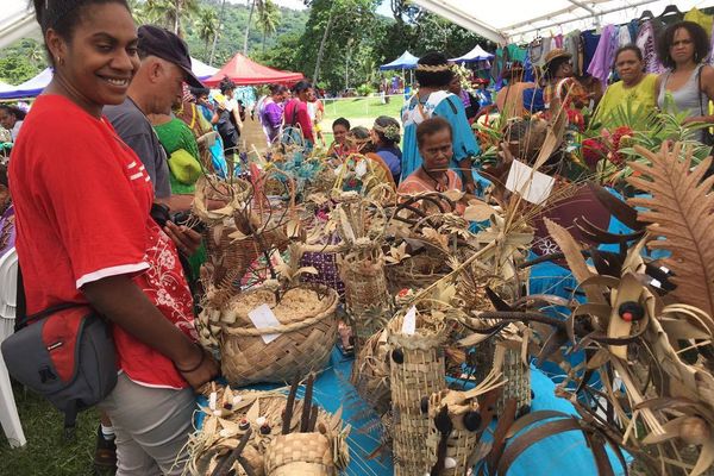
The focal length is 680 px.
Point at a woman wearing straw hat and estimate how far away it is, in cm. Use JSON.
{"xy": [443, 108], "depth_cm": 349.6}
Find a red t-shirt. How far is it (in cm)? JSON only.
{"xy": [93, 226], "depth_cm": 148.5}
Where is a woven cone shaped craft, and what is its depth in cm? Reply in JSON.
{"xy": [414, 388], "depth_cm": 129.8}
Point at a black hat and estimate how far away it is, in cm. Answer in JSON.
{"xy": [167, 49], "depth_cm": 227.5}
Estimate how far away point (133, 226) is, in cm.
155.3
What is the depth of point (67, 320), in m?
1.598
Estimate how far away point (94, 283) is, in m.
1.537
